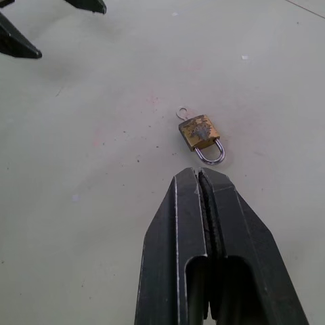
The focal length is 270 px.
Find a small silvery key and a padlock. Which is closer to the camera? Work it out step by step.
Small silvery key: pixel (183, 112), depth ≈ 22.3 cm
Padlock: pixel (199, 133), depth ≈ 19.8 cm
Compare the depths: 19.8 < 22.3
Closer to the camera: padlock
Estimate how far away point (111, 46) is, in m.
0.263
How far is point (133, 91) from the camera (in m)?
0.238
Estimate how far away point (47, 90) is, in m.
0.242
